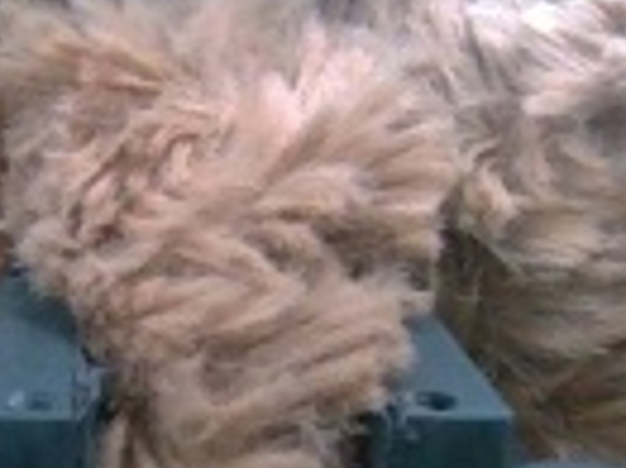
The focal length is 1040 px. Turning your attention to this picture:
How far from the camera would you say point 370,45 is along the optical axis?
105 millimetres

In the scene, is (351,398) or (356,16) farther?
(356,16)

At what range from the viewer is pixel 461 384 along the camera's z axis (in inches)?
3.31

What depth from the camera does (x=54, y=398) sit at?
0.241ft

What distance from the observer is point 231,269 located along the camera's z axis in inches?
3.30

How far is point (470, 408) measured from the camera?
81mm

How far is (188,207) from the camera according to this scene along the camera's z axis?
3.38 inches

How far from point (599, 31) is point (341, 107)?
31mm

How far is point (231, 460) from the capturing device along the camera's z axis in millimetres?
79

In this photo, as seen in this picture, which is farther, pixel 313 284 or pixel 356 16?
pixel 356 16

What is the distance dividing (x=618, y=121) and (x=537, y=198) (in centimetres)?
1.2

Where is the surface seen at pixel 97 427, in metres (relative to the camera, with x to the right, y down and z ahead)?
(-0.017, 0.015, 0.078)

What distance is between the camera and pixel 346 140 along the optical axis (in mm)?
92

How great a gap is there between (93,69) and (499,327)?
0.148 feet

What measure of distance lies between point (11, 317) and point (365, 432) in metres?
0.030

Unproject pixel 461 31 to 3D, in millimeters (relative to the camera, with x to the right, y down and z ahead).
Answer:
(14, -20, 108)

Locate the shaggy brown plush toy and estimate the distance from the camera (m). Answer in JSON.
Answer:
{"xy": [623, 222], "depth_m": 0.103}
